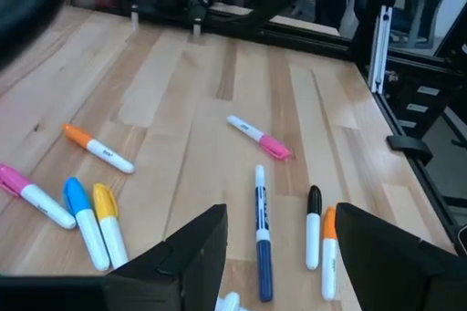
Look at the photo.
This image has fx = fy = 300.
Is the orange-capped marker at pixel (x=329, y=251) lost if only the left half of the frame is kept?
yes
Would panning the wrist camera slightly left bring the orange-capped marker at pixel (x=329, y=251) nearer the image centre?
no
